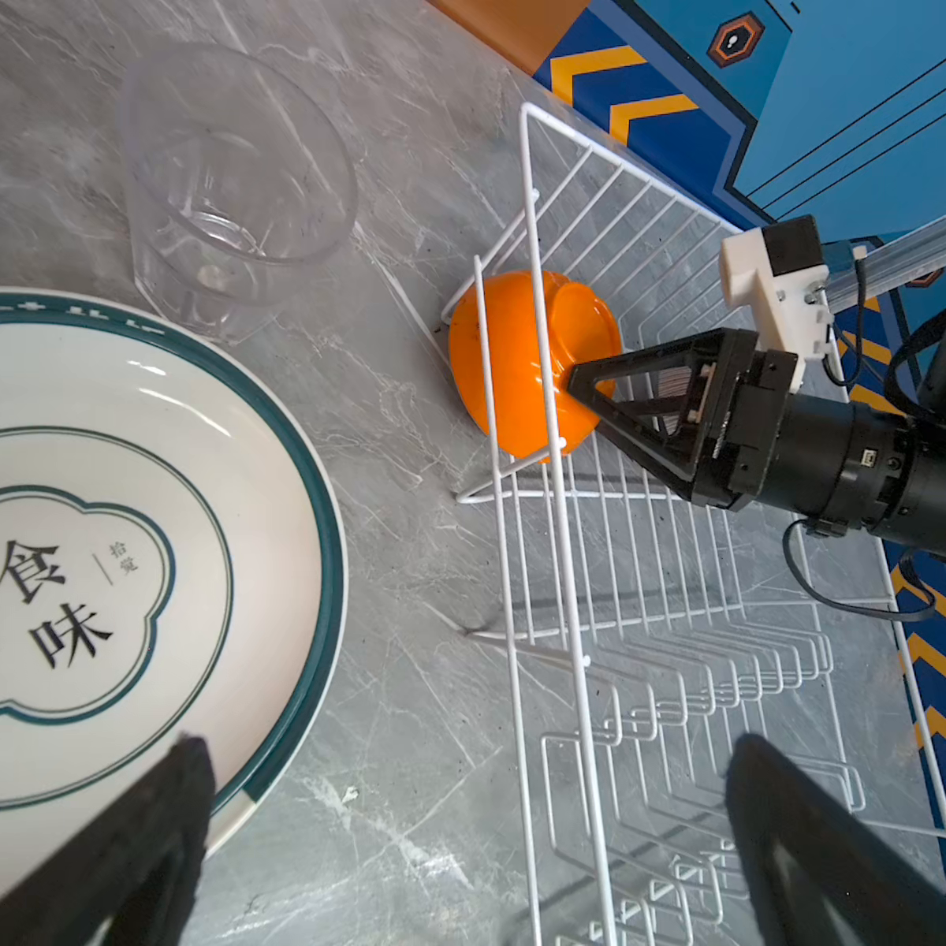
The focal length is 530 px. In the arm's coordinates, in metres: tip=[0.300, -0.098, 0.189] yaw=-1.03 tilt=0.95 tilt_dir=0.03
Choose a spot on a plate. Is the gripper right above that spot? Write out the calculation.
Plate: pixel (44, 569)
Spot straight below the gripper: (258, 709)
Offset right in the image ≈ -0.075 m
Offset up in the image ≈ 0.045 m
Image right, in the arm's axes = (cos(yaw), sin(yaw)) = (cos(-1.03), sin(-1.03)) = (0.515, -0.857)
Image up, in the arm's axes = (-sin(yaw), cos(yaw)) = (0.857, 0.515)
Move = offset right × image right + offset up × image up = -0.075 × (0.515, -0.857) + 0.045 × (0.857, 0.515) = (0.000, 0.087) m
Target = tip + move = (0.300, -0.098) + (0.000, 0.087) = (0.300, -0.011) m
Distance to move = √(0.000² + 0.087²) = 0.087 m
Lined up (within 0.02 m)? 0.087 ≥ 0.02, so no
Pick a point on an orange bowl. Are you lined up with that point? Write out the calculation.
Orange bowl: pixel (580, 323)
Spot straight below the gripper: (258, 709)
Offset right in the image ≈ 0.138 m
Offset up in the image ≈ 0.184 m
Image right, in the arm's axes = (cos(yaw), sin(yaw)) = (cos(-1.03), sin(-1.03)) = (0.515, -0.857)
Image up, in the arm's axes = (-sin(yaw), cos(yaw)) = (0.857, 0.515)
Move = offset right × image right + offset up × image up = 0.138 × (0.515, -0.857) + 0.184 × (0.857, 0.515) = (0.229, -0.024) m
Target = tip + move = (0.300, -0.098) + (0.229, -0.024) = (0.529, -0.122) m
Distance to move = √(0.229² + (-0.024)²) = 0.230 m
Lined up (within 0.02 m)? 0.230 ≥ 0.02, so no
